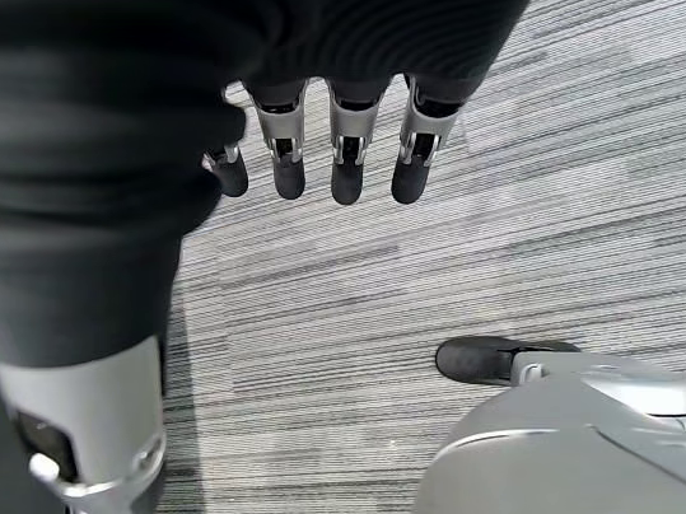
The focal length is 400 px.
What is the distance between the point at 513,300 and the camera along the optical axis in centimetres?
56.3

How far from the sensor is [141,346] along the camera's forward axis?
0.225ft

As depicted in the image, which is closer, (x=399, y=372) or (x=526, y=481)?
(x=526, y=481)

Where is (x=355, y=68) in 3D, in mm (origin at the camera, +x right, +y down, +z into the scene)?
(2, -39, 87)

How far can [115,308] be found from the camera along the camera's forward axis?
2.39 inches

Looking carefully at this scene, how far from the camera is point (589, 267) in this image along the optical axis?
54.5cm

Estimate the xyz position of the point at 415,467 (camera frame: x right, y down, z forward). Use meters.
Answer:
(0.105, 0.306, 0.571)

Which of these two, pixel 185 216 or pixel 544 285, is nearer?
pixel 185 216

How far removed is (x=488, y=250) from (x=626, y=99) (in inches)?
9.98

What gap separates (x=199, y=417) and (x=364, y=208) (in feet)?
1.52

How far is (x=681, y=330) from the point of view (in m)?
0.51

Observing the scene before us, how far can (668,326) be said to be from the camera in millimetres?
513

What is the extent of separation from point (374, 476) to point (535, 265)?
15.00 inches

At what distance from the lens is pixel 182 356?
707 millimetres

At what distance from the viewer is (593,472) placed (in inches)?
5.28

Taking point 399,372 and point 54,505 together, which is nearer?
point 54,505

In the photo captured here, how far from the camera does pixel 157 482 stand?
81 mm

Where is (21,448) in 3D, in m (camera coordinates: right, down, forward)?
(-0.358, 0.212, 0.411)

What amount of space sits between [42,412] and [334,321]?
578 millimetres

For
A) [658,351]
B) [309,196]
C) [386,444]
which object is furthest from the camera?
[309,196]

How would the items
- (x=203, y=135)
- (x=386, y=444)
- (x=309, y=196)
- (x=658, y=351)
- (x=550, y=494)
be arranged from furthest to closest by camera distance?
1. (x=309, y=196)
2. (x=386, y=444)
3. (x=658, y=351)
4. (x=550, y=494)
5. (x=203, y=135)

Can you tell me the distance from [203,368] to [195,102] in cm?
70.6
